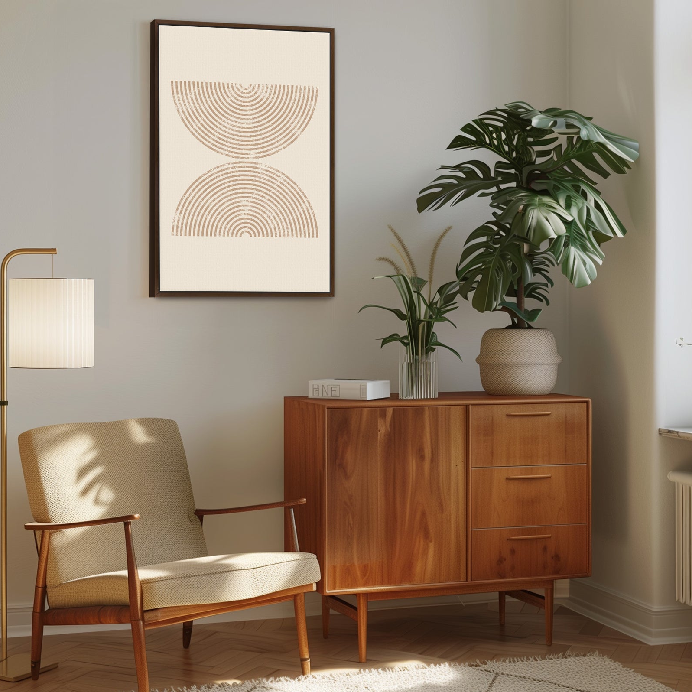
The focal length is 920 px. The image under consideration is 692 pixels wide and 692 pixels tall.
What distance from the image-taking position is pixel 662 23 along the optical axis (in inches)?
141

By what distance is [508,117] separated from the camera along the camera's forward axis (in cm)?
366

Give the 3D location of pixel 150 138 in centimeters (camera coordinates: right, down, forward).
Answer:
(-81, -86, 384)

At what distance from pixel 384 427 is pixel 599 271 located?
1.29 meters

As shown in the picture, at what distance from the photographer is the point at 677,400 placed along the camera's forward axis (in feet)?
11.9

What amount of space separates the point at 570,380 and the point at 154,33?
93.6 inches

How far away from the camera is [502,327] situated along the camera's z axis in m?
4.10

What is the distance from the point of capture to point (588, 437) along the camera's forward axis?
358 centimetres

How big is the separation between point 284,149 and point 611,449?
1884 millimetres

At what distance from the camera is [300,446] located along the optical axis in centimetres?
363

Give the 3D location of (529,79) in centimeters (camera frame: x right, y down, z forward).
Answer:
(84, -122, 420)

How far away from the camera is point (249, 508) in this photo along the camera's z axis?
3407 mm

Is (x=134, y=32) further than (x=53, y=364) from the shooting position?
Yes

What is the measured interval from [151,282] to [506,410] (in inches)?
60.7

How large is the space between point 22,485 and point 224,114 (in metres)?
1.73

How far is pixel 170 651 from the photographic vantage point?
11.6ft

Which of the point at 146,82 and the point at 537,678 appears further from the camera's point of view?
the point at 146,82

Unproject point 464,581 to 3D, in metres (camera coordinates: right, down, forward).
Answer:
(0.44, 0.88, 3.46)

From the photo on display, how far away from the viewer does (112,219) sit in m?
3.81

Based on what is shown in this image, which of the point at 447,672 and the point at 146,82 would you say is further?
the point at 146,82

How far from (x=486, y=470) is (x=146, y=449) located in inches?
50.6
